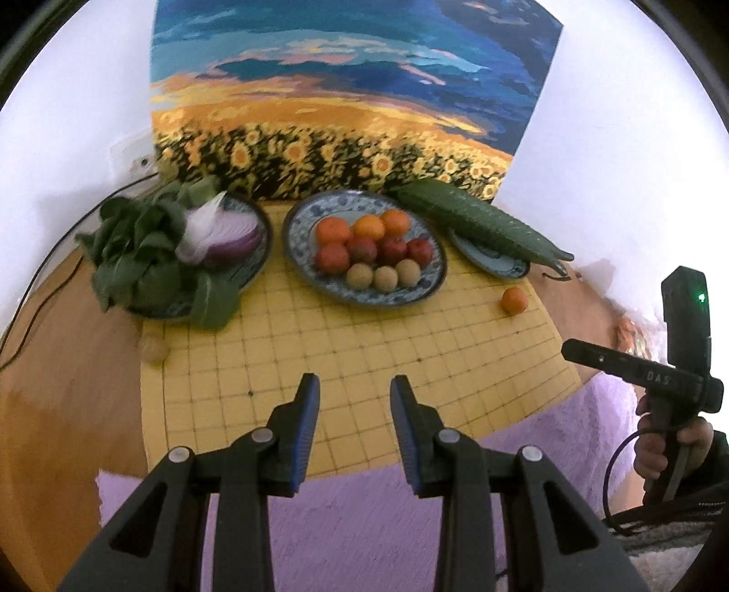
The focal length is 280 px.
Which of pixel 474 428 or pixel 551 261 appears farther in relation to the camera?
pixel 551 261

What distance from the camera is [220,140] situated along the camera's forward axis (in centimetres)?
23.6

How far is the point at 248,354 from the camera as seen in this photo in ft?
0.68

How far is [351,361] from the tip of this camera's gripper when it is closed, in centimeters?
9.2

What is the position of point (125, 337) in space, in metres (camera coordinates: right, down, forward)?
(-0.200, 0.024, 0.185)

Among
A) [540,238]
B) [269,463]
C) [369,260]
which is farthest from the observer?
[540,238]

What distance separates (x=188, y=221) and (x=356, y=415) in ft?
0.67

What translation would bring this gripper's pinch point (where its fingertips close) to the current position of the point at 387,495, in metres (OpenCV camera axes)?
(0.025, 0.094, 0.032)

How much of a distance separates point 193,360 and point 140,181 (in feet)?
0.80

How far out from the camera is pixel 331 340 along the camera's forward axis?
9.00 inches

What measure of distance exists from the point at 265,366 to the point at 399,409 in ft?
0.44

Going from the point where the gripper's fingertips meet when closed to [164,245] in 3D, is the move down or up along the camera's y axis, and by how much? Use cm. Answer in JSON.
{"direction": "up", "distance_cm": 7.9}

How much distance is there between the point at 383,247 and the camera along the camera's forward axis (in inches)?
10.21

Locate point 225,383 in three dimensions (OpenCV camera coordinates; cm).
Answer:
(-9.5, 5.5, 18.9)

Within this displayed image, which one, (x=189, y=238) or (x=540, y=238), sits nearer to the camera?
(x=189, y=238)

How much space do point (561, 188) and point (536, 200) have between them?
5.5cm

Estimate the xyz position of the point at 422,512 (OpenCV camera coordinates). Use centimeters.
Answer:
(5.0, 14.5, 15.7)

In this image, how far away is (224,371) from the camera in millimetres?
193

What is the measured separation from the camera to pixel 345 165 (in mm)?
306

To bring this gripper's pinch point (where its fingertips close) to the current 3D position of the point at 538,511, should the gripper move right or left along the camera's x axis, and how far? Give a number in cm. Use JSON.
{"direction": "right", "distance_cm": 4.4}

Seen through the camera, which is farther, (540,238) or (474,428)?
(540,238)

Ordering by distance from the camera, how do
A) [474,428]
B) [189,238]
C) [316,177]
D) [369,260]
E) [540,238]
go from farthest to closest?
[540,238]
[316,177]
[369,260]
[474,428]
[189,238]

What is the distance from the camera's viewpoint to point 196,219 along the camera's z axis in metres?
0.19

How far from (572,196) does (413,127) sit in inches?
12.12

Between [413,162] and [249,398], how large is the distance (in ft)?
1.08

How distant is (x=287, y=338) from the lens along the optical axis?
22.1cm

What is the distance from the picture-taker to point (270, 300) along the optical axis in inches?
9.32
